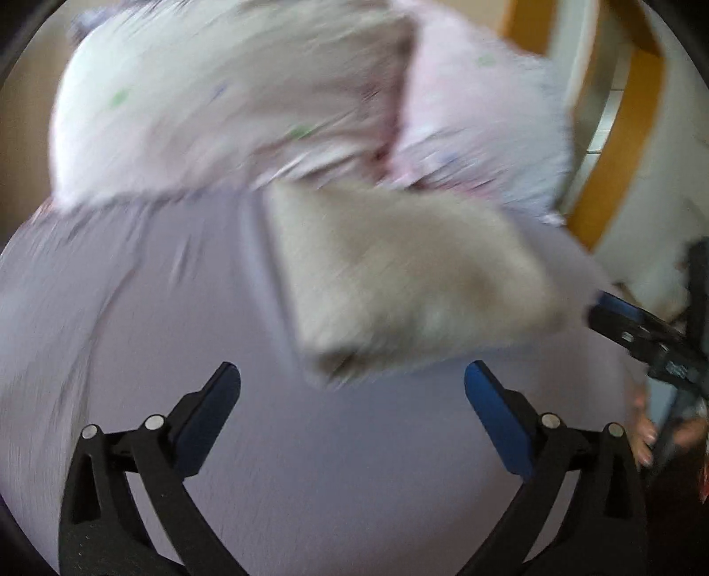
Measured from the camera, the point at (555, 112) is 33.3 cm away.
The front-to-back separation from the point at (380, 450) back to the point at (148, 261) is 5.6 cm.
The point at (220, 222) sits 25.1 cm from the camera.
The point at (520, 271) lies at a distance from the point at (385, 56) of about 33.1 cm.
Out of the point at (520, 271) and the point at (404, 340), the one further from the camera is the point at (520, 271).
